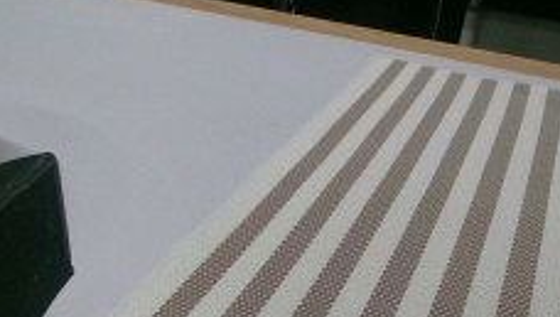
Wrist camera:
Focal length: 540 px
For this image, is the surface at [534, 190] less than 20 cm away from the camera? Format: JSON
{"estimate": false}
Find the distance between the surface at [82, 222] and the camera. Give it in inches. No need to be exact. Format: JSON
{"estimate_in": 10}
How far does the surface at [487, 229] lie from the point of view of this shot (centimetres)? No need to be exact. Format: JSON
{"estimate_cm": 24}
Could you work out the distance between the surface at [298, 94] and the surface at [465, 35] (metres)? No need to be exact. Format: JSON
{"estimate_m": 1.43}
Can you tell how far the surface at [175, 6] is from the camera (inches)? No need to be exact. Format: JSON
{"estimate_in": 21}
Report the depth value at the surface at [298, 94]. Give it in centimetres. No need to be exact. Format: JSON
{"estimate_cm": 36}
